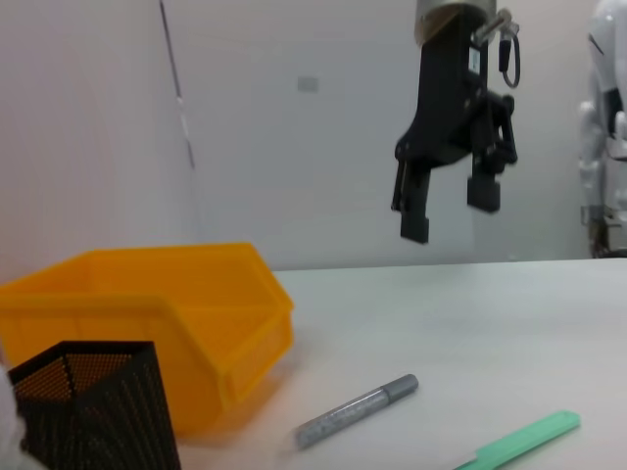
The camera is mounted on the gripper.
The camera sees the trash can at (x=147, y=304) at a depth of 16 inches.
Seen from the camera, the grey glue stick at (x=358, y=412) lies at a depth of 17 inches.
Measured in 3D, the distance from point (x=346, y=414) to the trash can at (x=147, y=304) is 6 inches.
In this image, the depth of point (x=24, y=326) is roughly 19 inches.
